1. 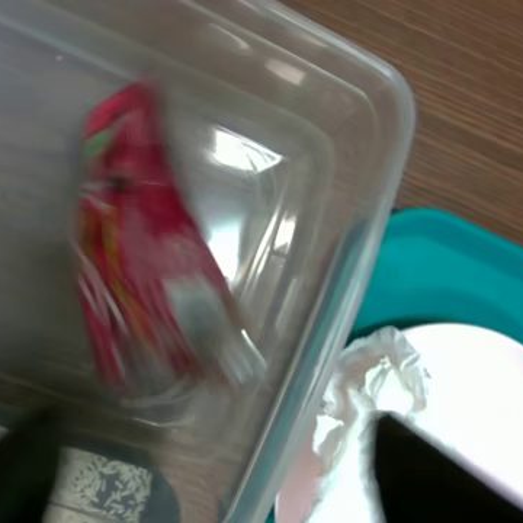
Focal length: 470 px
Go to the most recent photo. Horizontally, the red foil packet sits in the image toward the left.
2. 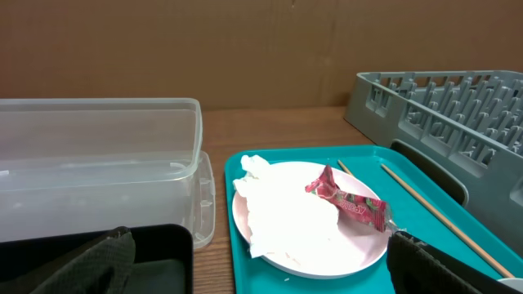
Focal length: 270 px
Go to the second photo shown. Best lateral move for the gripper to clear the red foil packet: left.
